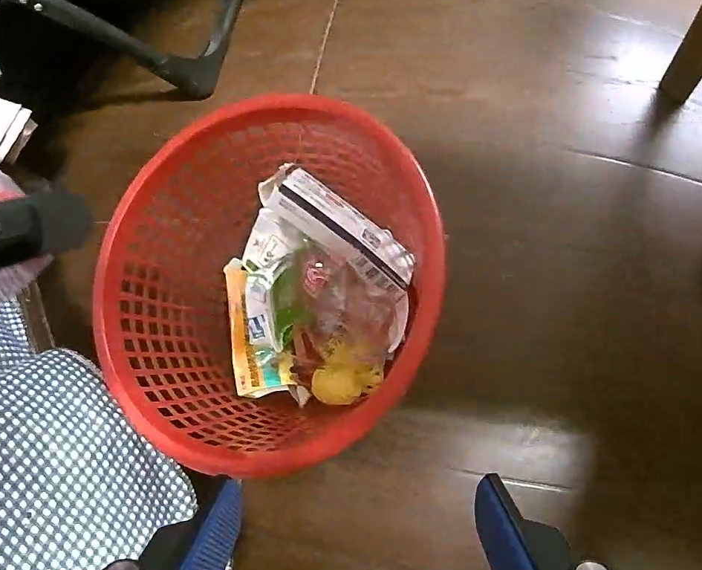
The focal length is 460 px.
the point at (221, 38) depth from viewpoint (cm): 50.5
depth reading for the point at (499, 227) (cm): 38.5
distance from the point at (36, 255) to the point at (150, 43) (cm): 60.4
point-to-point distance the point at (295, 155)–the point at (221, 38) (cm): 34.2
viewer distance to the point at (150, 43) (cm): 55.6
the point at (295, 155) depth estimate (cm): 28.9
